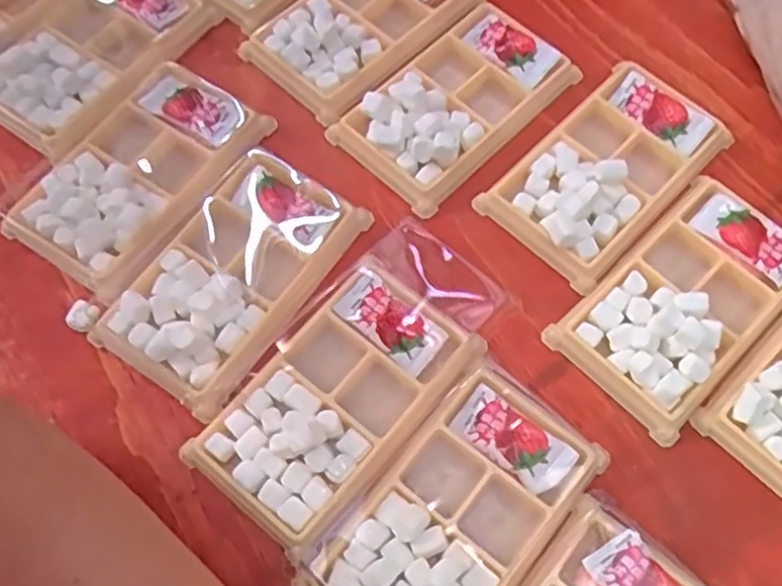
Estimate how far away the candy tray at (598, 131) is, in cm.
37.0
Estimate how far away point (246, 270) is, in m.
0.337
